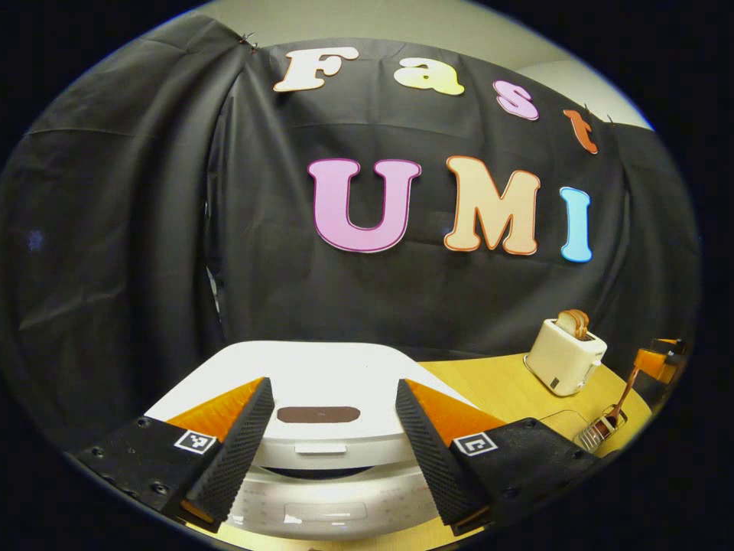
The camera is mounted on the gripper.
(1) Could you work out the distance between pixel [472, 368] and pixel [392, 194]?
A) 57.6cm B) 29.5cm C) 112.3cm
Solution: A
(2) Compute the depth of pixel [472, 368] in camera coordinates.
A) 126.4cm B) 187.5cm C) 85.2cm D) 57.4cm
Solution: D
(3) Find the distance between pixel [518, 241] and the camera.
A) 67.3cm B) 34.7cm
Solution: A
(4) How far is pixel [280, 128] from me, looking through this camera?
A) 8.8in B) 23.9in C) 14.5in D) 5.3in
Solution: B
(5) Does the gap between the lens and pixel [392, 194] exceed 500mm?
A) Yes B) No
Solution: A
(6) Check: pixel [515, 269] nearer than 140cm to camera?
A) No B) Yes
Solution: B
